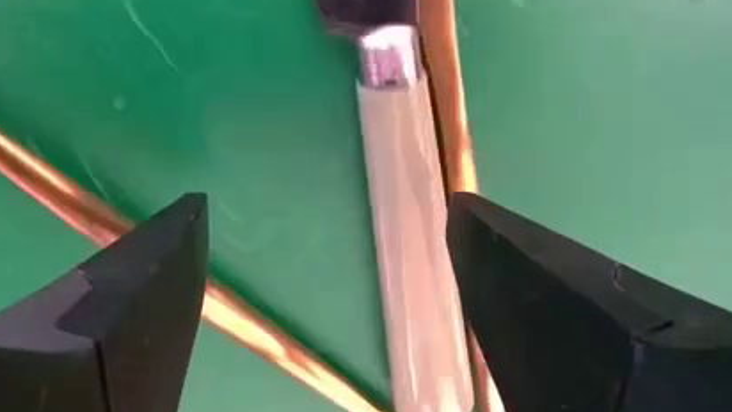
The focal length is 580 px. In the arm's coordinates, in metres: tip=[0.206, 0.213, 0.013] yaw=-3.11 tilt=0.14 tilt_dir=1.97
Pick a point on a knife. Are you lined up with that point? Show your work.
Knife: at (384, 128)
Spot straight below the gripper: (330, 173)
Offset right in the image ~ 0.009 m
Offset up in the image ~ 0.013 m
Image right, in the arm's axes = (cos(yaw), sin(yaw)) = (cos(-3.11), sin(-3.11)) = (-1.000, -0.032)
Image up, in the arm's axes = (-sin(yaw), cos(yaw)) = (0.032, -1.000)
Move = offset right * image right + offset up * image up = 0.009 * (-1.000, -0.032) + 0.013 * (0.032, -1.000) = (-0.009, -0.013) m
Goal = tip + move = (0.206, 0.213) + (-0.009, -0.013) = (0.197, 0.200) m
Length of the move = sqrt((-0.009)**2 + (-0.013)**2) = 0.016 m
Lined up (within 0.02 m)? 0.016 < 0.02, so yes
